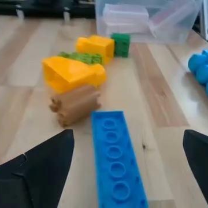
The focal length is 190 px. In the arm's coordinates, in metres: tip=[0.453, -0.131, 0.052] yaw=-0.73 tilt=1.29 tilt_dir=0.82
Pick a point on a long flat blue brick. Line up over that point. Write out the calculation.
Long flat blue brick: at (116, 159)
Where the gripper would land: (123, 181)
Error right in the picture ≈ -0.006 m
Error up in the picture ≈ 0.019 m
Picture right, in the arm's axes = (cos(yaw), sin(yaw)) = (cos(-0.73), sin(-0.73)) = (0.745, -0.667)
Picture up, in the arm's axes = (-sin(yaw), cos(yaw)) = (0.667, 0.745)
Move = error right × picture right + error up × picture up = -0.006 × (0.745, -0.667) + 0.019 × (0.667, 0.745) = (0.008, 0.018) m
Target = tip + move = (0.453, -0.131) + (0.008, 0.018) = (0.461, -0.113) m
Length of the move = √(0.008² + 0.018²) = 0.01970 m
Already lined up (within 0.02 m)? 0.01970 < 0.02, so yes
